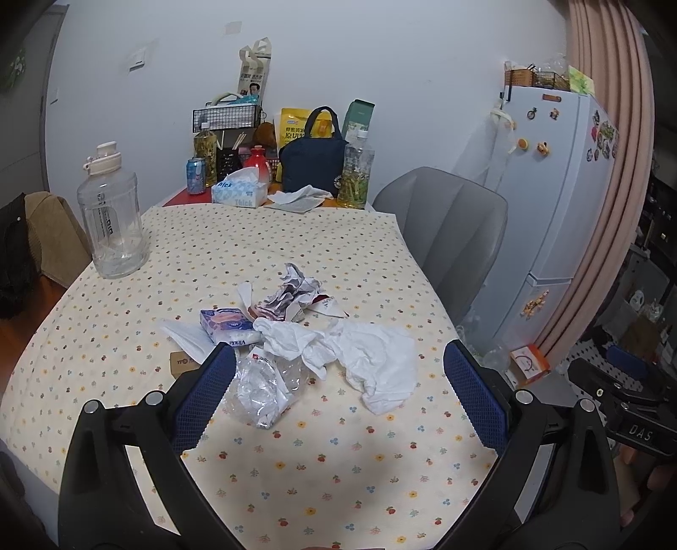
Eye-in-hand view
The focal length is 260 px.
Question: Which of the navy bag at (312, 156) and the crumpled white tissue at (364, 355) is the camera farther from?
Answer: The navy bag

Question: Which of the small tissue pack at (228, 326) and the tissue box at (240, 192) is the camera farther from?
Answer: The tissue box

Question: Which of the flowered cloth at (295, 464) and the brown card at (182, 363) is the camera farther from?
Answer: The brown card

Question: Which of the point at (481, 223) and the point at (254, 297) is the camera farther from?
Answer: The point at (481, 223)

